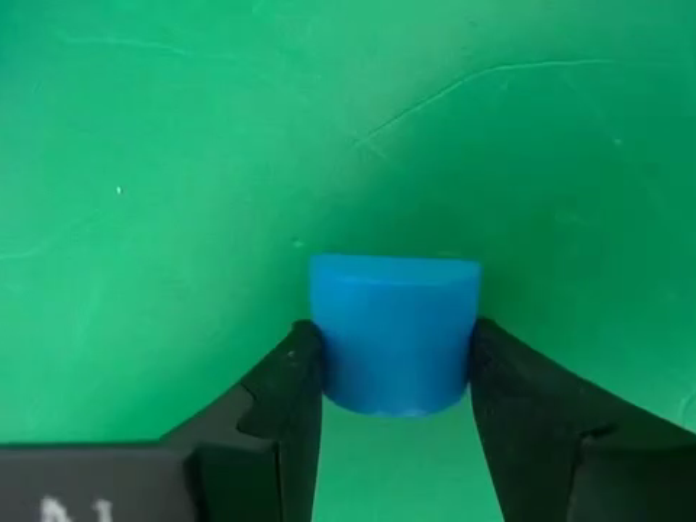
1. Is the small blue block @ (395, 329) less than 0.41 inches away from the gripper tips or not?
No
